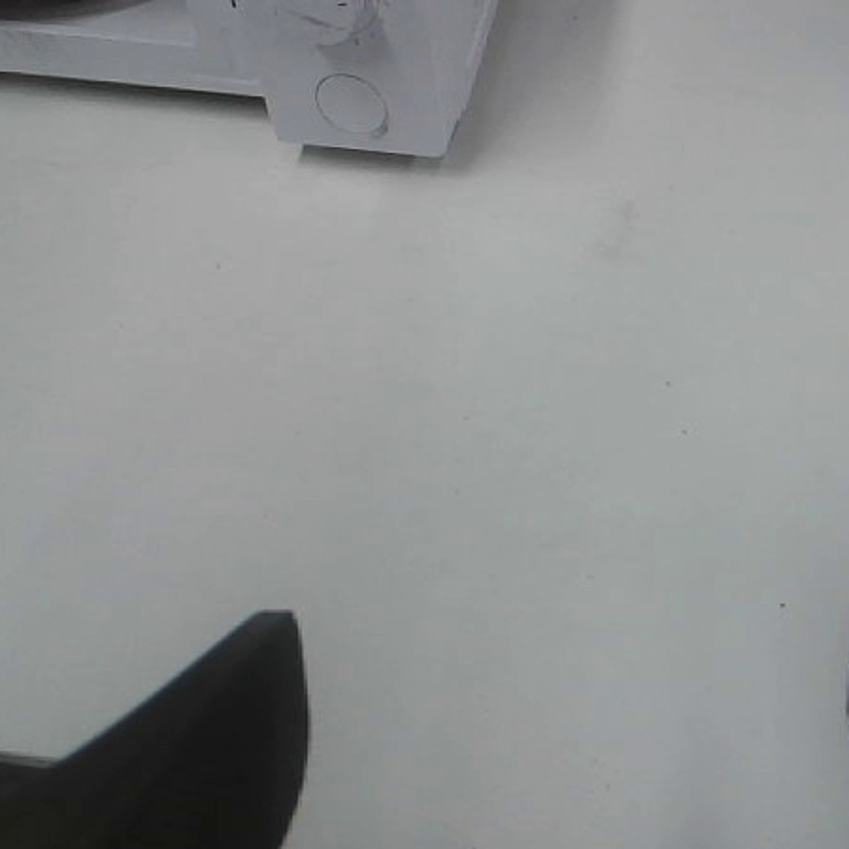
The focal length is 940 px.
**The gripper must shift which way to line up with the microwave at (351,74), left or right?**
Left

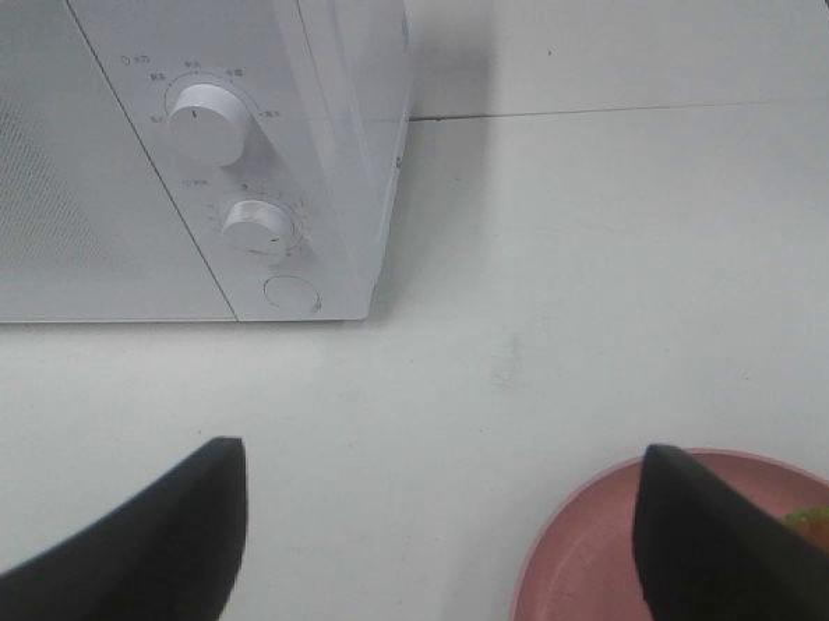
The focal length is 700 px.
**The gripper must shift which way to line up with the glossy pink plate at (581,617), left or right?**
Right

